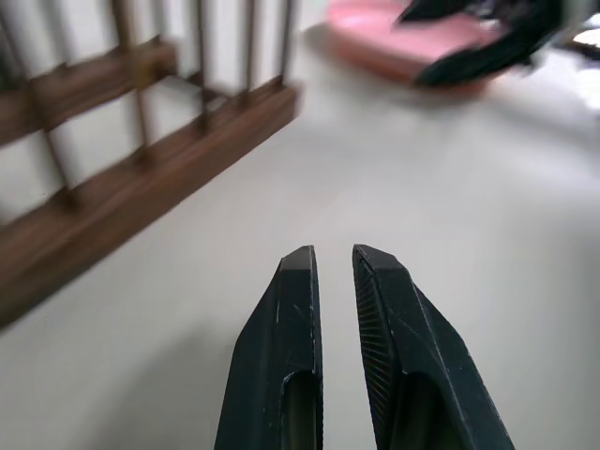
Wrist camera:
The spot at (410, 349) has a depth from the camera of 6 cm.
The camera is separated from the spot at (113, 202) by 15 cm.
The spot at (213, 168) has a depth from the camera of 20 cm.
